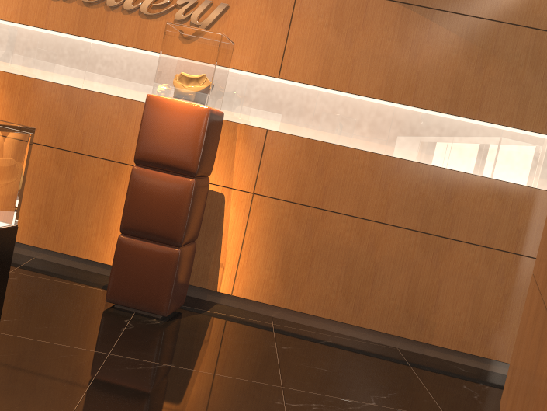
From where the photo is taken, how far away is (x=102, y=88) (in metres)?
5.55

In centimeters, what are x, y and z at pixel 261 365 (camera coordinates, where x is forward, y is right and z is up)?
(428, -8, -99)

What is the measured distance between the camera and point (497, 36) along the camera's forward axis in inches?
200

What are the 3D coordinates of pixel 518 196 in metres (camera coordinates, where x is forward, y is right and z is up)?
(5.14, 1.85, 0.06)

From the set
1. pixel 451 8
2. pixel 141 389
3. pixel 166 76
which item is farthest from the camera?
pixel 451 8

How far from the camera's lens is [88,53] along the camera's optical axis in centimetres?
555

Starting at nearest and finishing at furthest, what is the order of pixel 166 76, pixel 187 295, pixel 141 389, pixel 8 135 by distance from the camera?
1. pixel 8 135
2. pixel 141 389
3. pixel 166 76
4. pixel 187 295

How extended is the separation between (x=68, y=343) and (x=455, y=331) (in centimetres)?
289

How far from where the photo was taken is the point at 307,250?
539 cm

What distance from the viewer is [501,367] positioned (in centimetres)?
529

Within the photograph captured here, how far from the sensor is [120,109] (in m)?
5.53

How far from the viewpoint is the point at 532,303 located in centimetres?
357

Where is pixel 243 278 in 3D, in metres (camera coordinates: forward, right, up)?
(5.48, -0.24, -0.58)

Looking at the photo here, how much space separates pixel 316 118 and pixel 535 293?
235 centimetres

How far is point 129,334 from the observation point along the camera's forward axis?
4.33m

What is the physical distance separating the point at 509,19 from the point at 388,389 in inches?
112

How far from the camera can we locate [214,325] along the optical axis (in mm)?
4913

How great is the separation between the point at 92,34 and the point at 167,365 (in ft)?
9.53

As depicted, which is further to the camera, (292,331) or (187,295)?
(187,295)

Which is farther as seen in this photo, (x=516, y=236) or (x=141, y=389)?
(x=516, y=236)

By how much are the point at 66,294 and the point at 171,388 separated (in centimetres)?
164

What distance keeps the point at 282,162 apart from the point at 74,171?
1.71 m

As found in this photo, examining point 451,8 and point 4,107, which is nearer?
point 451,8
